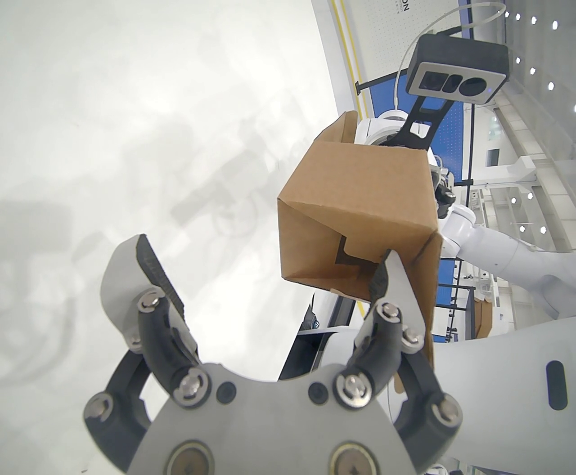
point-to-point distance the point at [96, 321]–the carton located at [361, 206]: 21.1 centimetres
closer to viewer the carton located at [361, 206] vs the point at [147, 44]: the carton located at [361, 206]
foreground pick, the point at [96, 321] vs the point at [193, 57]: the point at [96, 321]
